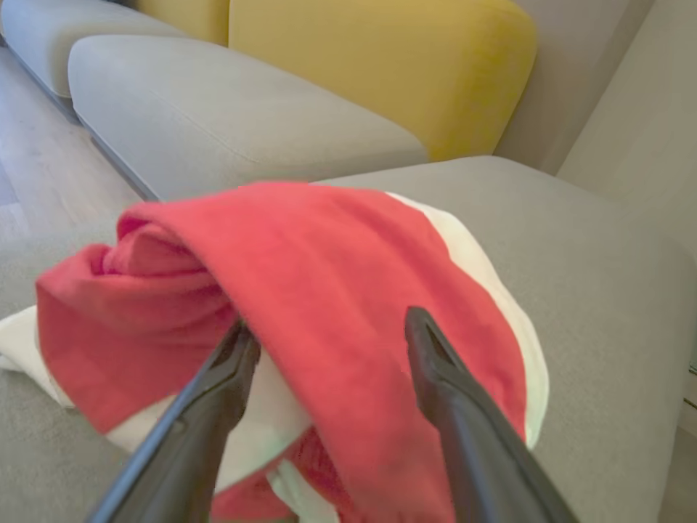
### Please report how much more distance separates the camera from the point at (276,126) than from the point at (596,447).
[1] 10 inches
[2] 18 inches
[2] 18 inches

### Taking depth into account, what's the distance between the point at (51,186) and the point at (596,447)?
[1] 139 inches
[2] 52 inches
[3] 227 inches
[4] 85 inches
[2] 52 inches

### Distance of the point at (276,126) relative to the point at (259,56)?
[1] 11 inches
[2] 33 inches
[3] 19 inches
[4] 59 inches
[2] 33 inches

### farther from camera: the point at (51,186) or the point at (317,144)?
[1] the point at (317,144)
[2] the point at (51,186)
[2] the point at (51,186)

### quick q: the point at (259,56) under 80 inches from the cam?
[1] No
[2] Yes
[2] Yes

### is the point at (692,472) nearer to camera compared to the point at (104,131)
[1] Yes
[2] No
[1] Yes

